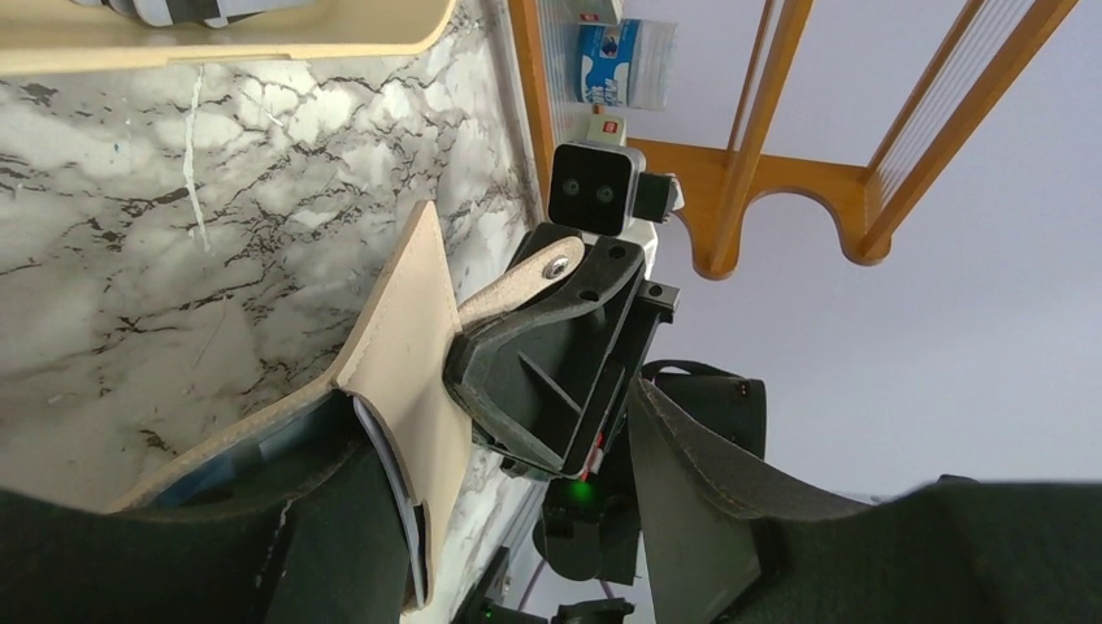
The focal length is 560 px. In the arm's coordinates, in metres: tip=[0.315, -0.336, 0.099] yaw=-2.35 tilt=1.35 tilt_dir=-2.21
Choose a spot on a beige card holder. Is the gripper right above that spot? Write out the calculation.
Beige card holder: at (387, 364)
Going straight down, the gripper lands at: (464, 378)
Error right in the picture: about -0.020 m
Error up in the picture: about 0.025 m
Picture right, in the arm's axes = (cos(yaw), sin(yaw)) = (cos(-2.35), sin(-2.35)) = (-0.703, -0.711)
Picture up, in the arm's axes = (-sin(yaw), cos(yaw)) = (0.711, -0.703)
Move = error right * picture right + error up * picture up = -0.020 * (-0.703, -0.711) + 0.025 * (0.711, -0.703) = (0.032, -0.003) m
New position = tip + move = (0.315, -0.336) + (0.032, -0.003) = (0.347, -0.339) m
Distance to move = sqrt(0.032^2 + (-0.003)^2) = 0.032 m
Lined up (within 0.02 m)? 0.032 >= 0.02, so no
